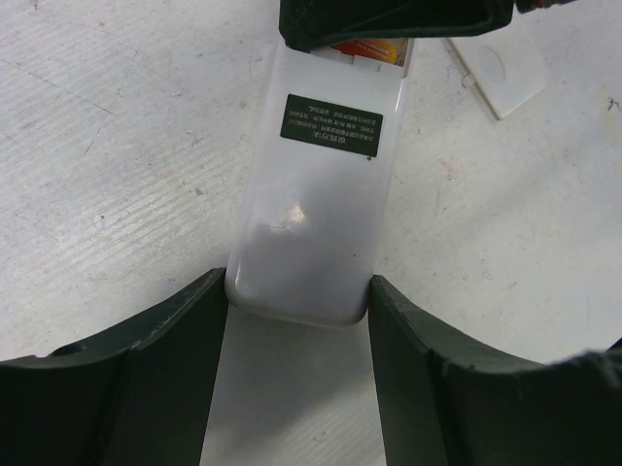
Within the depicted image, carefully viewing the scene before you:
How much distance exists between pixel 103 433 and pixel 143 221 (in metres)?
0.10

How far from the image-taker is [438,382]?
6.3 cm

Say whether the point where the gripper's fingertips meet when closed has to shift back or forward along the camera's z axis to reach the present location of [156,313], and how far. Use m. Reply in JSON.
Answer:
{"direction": "back", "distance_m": 0.050}

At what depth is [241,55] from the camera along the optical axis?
15.4 centimetres

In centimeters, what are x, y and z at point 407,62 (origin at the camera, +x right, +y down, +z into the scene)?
(3.8, -6.8, 14.7)

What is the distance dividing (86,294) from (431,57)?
176 millimetres

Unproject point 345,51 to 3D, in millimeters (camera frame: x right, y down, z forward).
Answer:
(14, -70, 144)

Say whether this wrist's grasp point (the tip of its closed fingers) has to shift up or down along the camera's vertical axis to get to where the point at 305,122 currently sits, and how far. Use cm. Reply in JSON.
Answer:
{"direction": "up", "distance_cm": 5.9}

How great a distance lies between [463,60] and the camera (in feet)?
0.58

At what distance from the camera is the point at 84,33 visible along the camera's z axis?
14.2 cm

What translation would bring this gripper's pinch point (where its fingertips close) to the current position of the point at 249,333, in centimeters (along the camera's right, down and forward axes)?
(-1.9, 2.2, 0.6)

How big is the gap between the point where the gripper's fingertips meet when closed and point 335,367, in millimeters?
44

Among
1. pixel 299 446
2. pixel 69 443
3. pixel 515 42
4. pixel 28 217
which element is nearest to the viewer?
pixel 69 443

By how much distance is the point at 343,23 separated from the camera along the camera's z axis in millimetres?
123

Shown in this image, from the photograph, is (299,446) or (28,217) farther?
(299,446)

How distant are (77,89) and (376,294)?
0.434 feet

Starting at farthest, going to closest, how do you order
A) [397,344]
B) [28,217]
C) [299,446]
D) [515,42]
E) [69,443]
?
[515,42] → [299,446] → [28,217] → [397,344] → [69,443]

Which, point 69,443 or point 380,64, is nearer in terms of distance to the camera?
point 69,443

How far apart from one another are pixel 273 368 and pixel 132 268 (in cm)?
6.9

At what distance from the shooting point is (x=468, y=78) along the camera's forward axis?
177 millimetres

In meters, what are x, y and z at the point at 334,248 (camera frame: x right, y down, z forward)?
(0.009, 0.004, 0.139)

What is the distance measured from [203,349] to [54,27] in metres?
0.13

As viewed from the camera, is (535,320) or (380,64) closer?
(380,64)

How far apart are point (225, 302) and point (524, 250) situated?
14.3 cm

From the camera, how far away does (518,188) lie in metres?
0.18

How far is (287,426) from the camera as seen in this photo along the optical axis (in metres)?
0.16

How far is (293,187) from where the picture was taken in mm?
139
